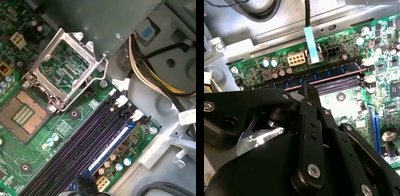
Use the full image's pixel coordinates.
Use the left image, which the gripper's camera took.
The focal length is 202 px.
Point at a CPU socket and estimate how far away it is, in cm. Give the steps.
Pixel: (22, 114)
Edges: (8, 102), (37, 131)
Apparent size = sqrt((37 - 8)^2 + (131 - 102)^2) = 41 px
Actual size: about 4.1 cm
Depth = focal length * actual size / apparent size = 202 * 4.1 / 41 = 20.2 cm
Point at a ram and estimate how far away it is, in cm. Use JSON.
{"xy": [109, 147], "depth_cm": 18.6}
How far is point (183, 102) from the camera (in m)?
0.21
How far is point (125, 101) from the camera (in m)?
0.19
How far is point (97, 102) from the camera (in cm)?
20.9
